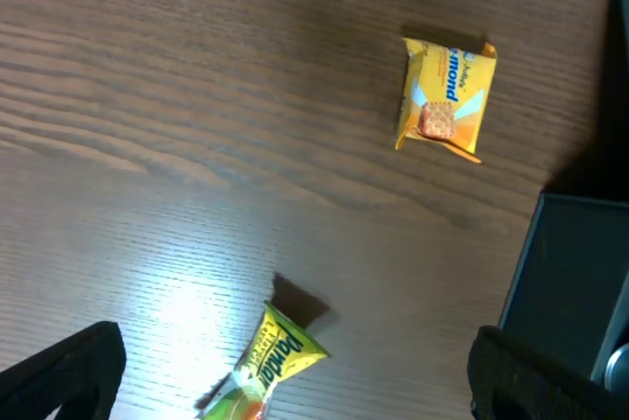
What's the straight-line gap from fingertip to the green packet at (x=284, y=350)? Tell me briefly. Approximately 6.4 in.
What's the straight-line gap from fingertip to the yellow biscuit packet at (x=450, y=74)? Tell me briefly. Approximately 8.1 in.
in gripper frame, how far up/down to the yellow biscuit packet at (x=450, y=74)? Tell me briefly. Move the gripper 1.8 in up.
